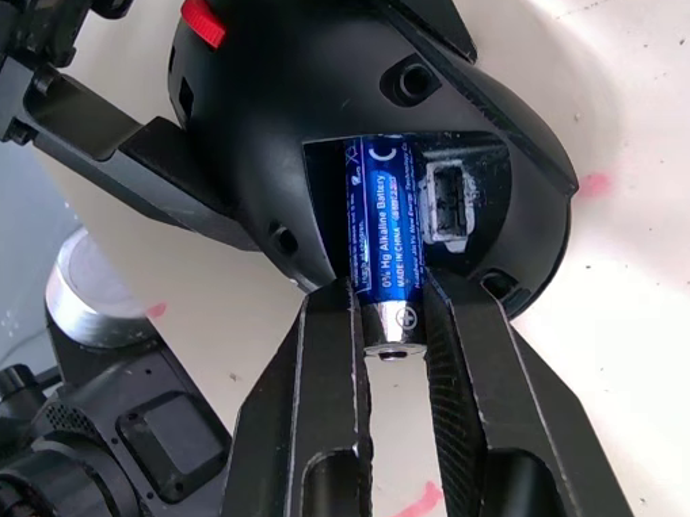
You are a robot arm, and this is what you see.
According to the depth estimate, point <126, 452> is 11 inches from the camera.
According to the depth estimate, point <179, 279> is 6 inches from the camera.
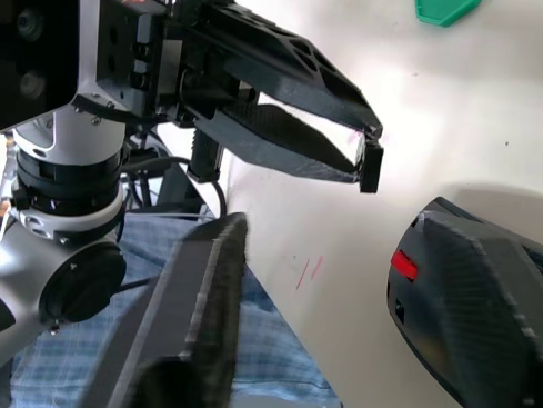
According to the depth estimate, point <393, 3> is 9 inches from the camera.
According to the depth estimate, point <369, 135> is 5 inches from the camera.
